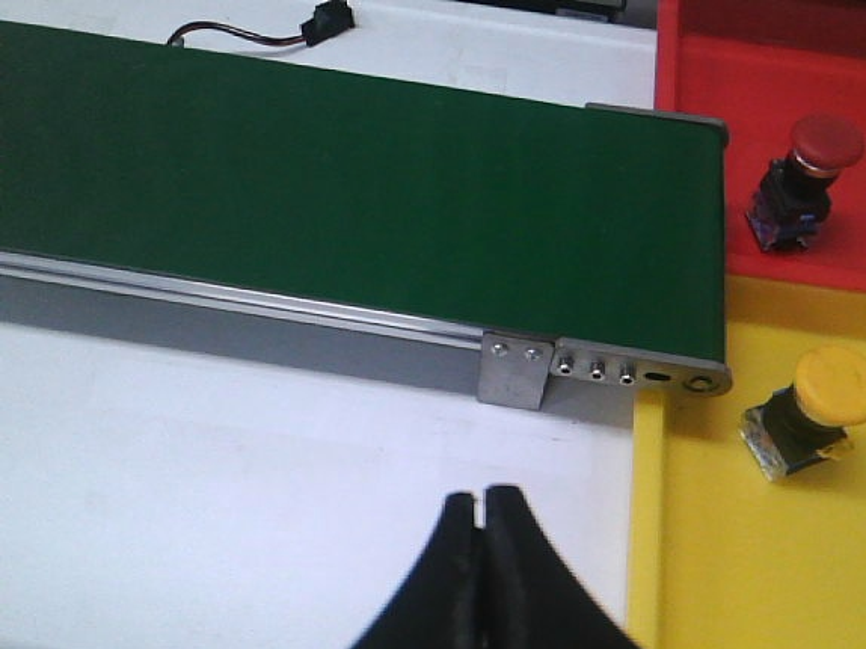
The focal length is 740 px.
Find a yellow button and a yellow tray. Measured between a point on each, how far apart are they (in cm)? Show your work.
Yellow button: at (839, 388), depth ≈ 32.4 cm
Yellow tray: at (803, 596), depth ≈ 35.0 cm
Difference across the image ≈ 9.9 cm
Depth difference = 35.0 - 32.4 = 2.6 cm
Total distance = √(difference across the image² + depth difference²) = √(9.9² + 2.6²) = 10.2 cm
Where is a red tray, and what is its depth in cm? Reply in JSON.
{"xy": [756, 64], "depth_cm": 53.9}
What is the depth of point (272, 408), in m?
0.390
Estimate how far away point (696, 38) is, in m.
0.547
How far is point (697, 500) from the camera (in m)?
0.373
